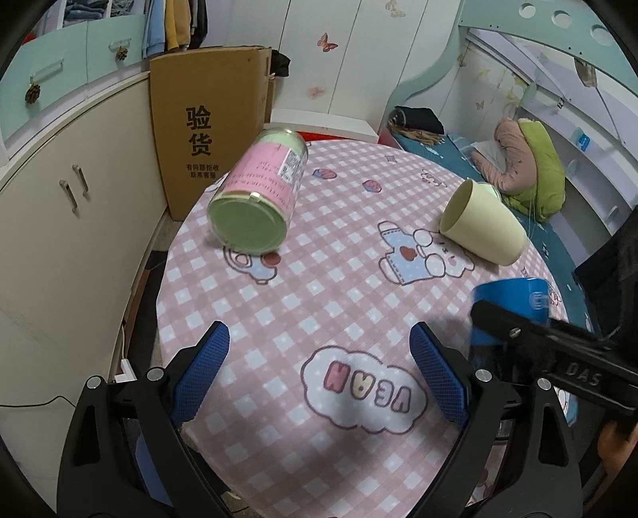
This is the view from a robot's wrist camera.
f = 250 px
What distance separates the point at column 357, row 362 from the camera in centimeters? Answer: 17 cm
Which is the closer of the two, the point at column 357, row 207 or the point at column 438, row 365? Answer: the point at column 438, row 365
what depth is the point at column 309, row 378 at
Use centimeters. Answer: 15 cm
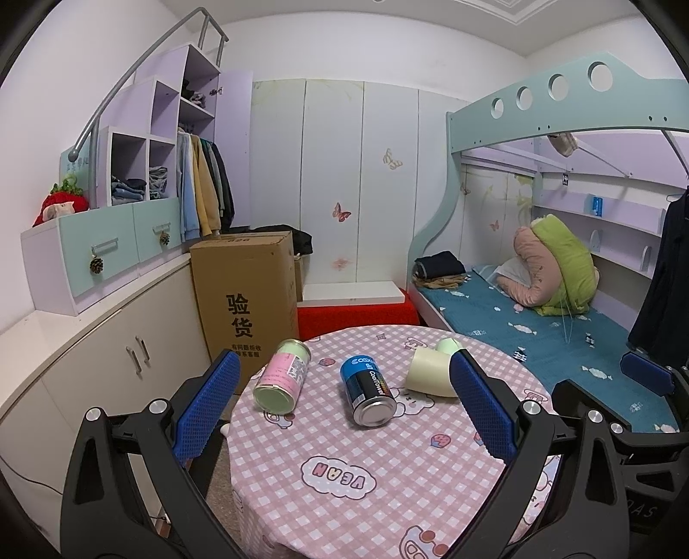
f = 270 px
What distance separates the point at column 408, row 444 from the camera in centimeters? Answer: 31 cm
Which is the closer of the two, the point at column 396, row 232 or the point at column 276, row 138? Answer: the point at column 276, row 138
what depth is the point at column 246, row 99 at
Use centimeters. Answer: 138 cm
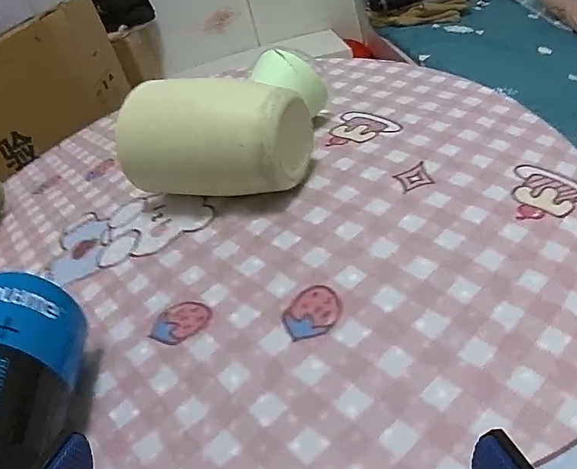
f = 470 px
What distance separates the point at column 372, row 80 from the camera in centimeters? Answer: 40 cm
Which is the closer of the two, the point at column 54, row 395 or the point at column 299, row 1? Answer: the point at column 54, row 395
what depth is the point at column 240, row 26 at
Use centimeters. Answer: 161 cm
